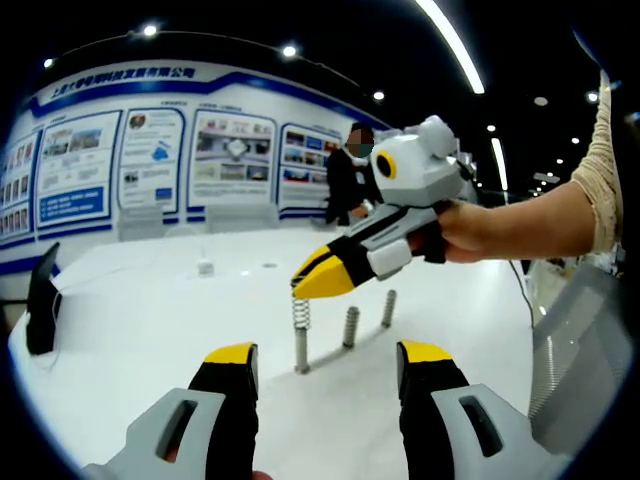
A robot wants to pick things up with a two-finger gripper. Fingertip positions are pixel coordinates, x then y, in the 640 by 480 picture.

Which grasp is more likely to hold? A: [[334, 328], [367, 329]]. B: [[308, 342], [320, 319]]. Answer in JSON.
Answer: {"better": "A", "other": "misses"}

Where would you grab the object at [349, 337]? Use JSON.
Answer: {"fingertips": [[338, 338], [362, 321]]}

